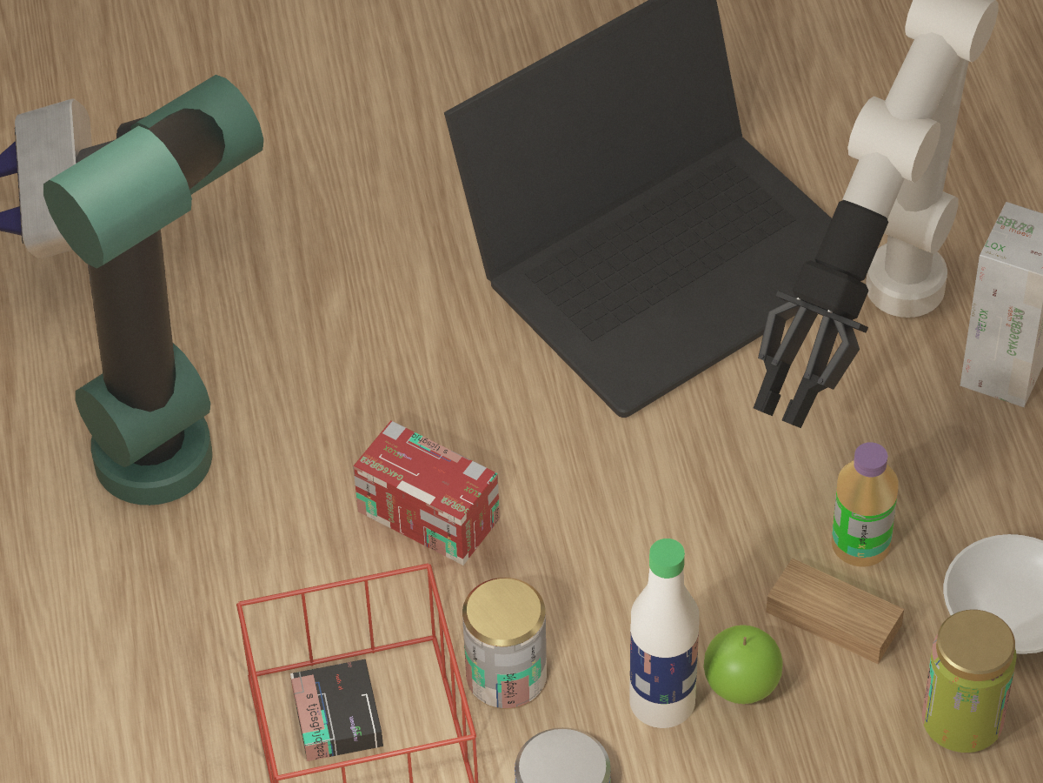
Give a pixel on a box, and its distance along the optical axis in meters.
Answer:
(336, 710), 2.750 meters

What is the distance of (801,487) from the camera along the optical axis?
9.608 feet

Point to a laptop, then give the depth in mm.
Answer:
(632, 203), 3144 mm

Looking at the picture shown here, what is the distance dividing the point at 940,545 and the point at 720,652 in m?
0.274

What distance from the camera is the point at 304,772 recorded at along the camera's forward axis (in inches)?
102.44

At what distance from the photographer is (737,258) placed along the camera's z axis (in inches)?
121.83

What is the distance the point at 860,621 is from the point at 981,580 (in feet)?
0.438

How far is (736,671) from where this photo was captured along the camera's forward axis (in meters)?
2.731

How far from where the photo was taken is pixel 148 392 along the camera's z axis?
9.270 feet

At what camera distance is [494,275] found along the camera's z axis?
3.083m

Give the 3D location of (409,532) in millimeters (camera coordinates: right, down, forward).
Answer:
(-106, 133, 2891)

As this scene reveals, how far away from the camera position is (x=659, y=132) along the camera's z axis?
3.132 meters

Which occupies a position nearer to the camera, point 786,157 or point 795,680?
point 795,680

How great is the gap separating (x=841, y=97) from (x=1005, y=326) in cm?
44.1

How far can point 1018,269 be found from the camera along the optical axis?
9.316 ft

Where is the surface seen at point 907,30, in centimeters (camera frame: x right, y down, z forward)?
(35.7, -33.4, 282.1)

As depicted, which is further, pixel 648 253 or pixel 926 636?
pixel 648 253

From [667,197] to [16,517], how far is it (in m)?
0.745

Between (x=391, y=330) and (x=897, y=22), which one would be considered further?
(x=897, y=22)
